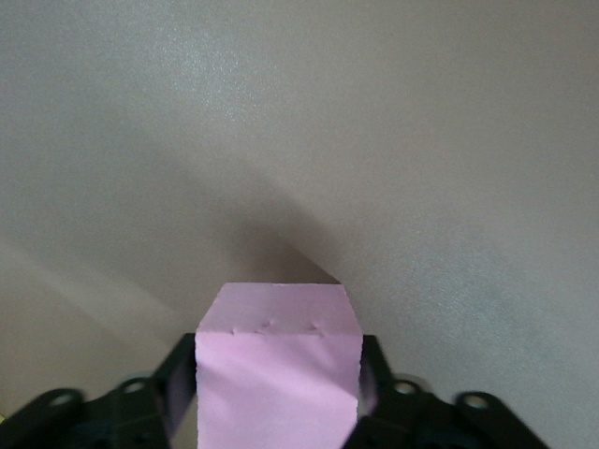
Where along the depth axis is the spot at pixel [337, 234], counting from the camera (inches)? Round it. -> 7in
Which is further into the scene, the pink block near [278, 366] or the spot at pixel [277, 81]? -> The spot at pixel [277, 81]
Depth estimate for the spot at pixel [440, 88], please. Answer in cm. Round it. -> 17cm
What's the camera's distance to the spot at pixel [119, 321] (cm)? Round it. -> 19cm
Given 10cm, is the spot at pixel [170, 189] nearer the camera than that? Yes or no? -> No
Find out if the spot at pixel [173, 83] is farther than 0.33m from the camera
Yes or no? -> No
